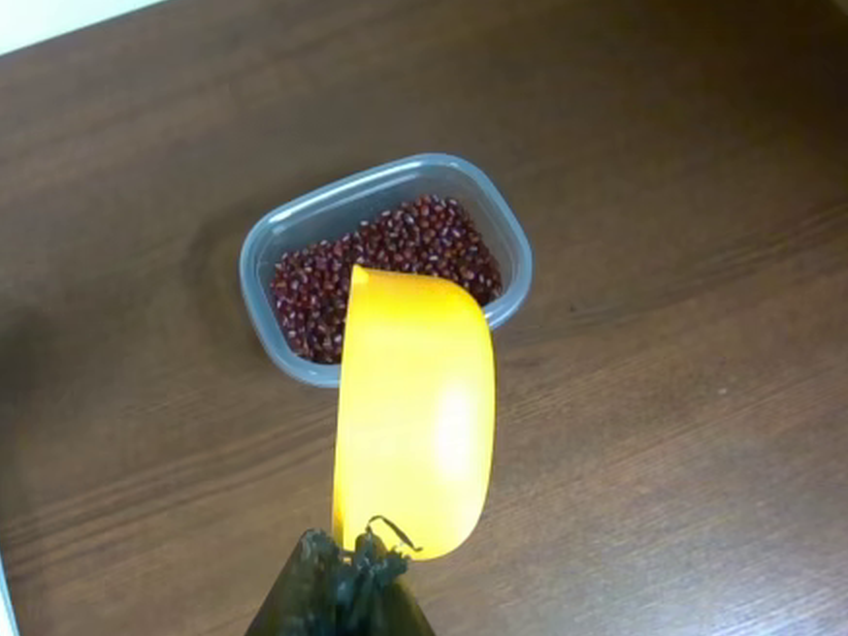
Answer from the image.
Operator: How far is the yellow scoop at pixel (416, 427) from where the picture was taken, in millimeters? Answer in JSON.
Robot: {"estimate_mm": 103}
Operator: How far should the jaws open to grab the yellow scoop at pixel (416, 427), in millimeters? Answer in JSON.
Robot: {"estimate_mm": 26}
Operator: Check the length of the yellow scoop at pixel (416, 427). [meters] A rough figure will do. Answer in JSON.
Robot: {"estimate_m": 0.04}
